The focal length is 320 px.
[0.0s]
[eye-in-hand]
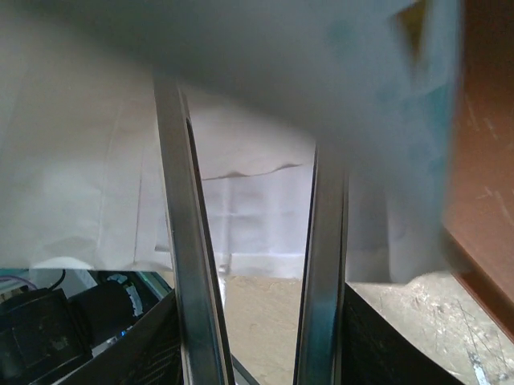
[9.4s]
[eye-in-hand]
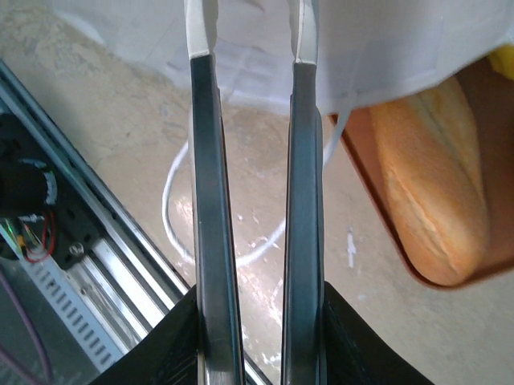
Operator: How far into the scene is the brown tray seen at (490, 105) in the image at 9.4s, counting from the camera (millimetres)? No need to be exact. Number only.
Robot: 264
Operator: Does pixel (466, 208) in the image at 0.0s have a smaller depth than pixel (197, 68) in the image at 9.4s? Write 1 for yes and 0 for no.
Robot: 0
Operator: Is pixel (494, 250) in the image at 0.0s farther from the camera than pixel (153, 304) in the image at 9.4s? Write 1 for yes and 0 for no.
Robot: 0
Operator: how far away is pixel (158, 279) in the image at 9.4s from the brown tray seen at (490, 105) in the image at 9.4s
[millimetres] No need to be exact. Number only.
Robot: 357
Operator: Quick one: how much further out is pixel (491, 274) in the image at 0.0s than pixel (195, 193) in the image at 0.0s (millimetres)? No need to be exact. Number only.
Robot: 77
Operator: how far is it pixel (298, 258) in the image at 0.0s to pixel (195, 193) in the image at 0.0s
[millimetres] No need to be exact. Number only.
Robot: 160
